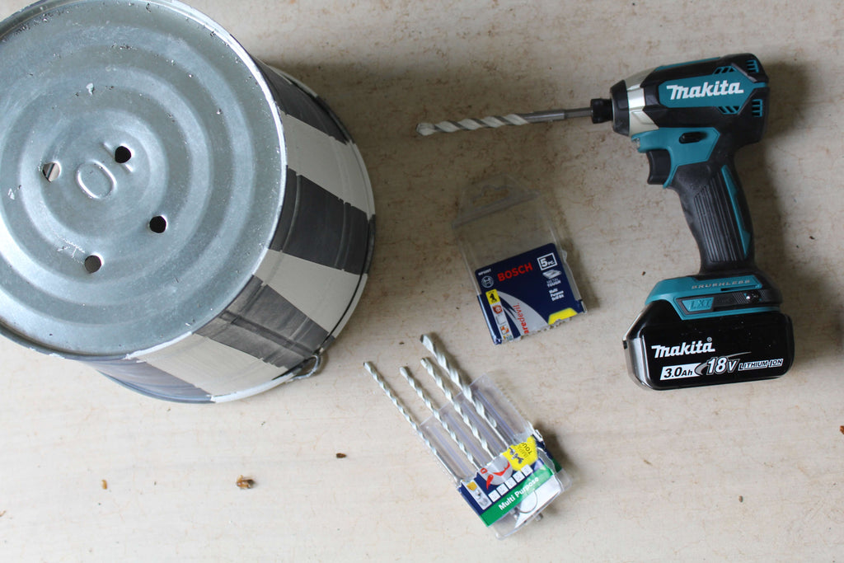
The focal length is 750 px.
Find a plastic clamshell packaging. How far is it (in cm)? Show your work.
Pixel: (515, 259)
Opposite edges: (483, 181), (540, 330)
Span in pixels = √((540 - 483)² + (330 - 181)²) = 160 px
Real span ≈ 11.4 cm
Depth = focal length × real span / span in pixels = 750 × 11.4 / 160 = 53.4 cm
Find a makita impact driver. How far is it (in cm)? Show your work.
Pixel: (715, 216)
Opposite edges: (663, 67), (729, 381)
Span in pixels = √((729 - 663)² + (381 - 67)²) = 321 px
Real span ≈ 20.9 cm
Depth = focal length × real span / span in pixels = 750 × 20.9 / 321 = 48.8 cm
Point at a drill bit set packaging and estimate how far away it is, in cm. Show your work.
Pixel: (482, 445)
Opposite edges: (369, 362), (539, 516)
Span in pixels = √((539 - 369)² + (516 - 362)²) = 229 px
Real span ≈ 16.4 cm
Depth = focal length × real span / span in pixels = 750 × 16.4 / 229 = 53.7 cm
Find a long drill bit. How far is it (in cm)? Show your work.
Pixel: (502, 120)
Opposite edges: (416, 129), (592, 110)
Span in pixels = √((592 - 416)² + (129 - 110)²) = 177 px
Real span ≈ 12.3 cm
Depth = focal length × real span / span in pixels = 750 × 12.3 / 177 = 52.1 cm
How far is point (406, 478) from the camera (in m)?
0.547
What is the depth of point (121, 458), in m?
0.561
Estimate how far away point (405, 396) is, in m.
0.548
